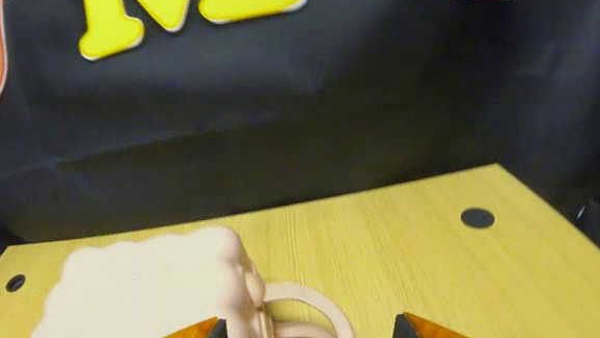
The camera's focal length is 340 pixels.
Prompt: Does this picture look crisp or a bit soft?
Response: It looks a bit soft and blurry.

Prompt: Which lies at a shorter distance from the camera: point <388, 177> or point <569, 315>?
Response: point <569, 315>

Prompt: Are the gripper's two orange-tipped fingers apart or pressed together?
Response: Apart

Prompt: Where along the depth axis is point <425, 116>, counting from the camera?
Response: 44.8 centimetres

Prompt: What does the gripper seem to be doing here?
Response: Reaching toward a pale pink object

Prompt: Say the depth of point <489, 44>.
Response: 38.6 centimetres

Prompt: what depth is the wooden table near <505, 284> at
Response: 32.4 centimetres

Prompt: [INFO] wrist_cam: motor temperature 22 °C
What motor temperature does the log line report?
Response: The log line reports a motor temperature of 22 °C.

